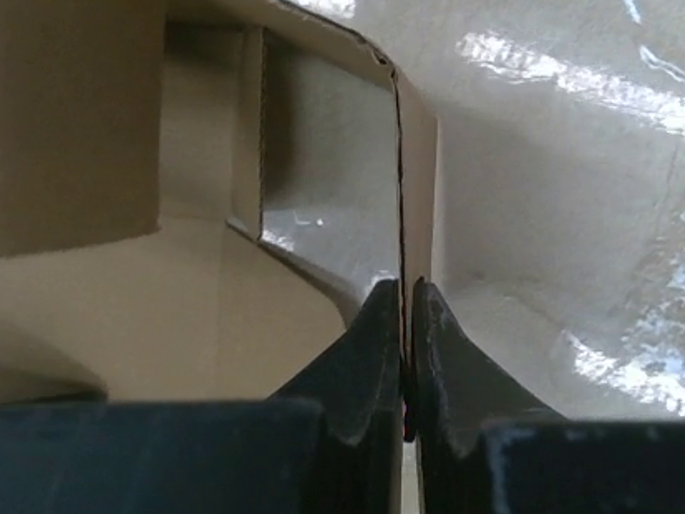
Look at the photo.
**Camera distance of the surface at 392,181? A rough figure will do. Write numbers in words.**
Twenty centimetres

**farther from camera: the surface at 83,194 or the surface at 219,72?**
The surface at 219,72

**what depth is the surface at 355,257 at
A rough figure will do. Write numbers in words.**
Twenty centimetres

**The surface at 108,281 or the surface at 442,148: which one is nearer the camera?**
The surface at 442,148

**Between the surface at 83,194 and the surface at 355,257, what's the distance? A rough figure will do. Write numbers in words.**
Eight centimetres

